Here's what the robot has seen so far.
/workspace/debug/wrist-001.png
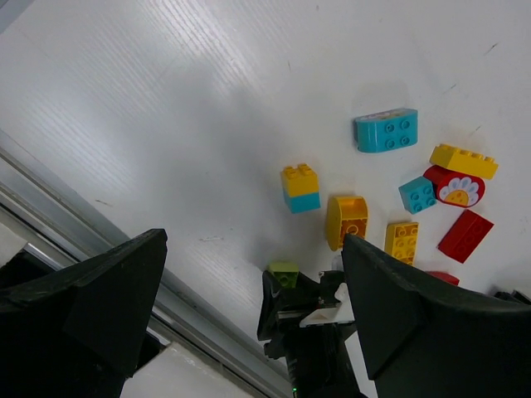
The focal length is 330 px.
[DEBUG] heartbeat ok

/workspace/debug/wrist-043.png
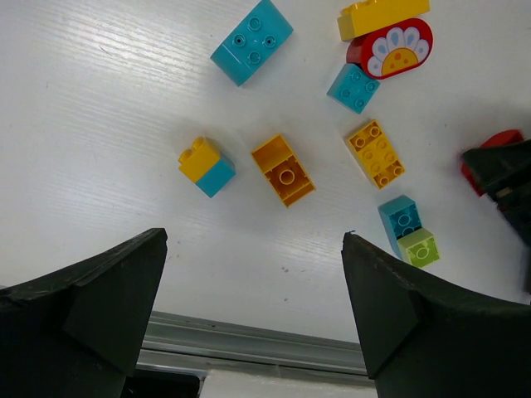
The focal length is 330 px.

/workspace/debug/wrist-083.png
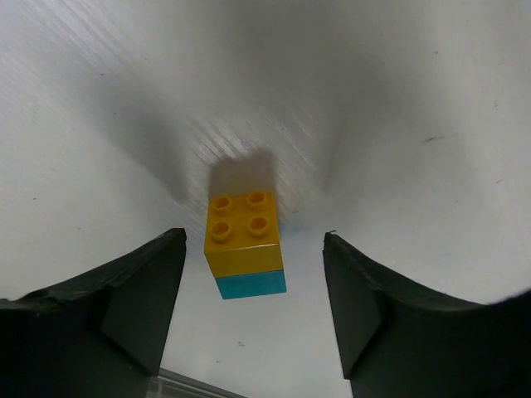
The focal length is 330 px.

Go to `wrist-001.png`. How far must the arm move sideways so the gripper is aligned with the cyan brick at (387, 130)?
Looks like 12.5 cm right.
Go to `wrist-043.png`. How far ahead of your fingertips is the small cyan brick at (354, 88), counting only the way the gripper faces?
The small cyan brick at (354, 88): 17.4 cm.
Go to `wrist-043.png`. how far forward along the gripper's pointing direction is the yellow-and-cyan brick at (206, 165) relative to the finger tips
About 11.7 cm along the axis.
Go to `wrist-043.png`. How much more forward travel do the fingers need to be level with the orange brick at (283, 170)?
I'd say 11.5 cm.
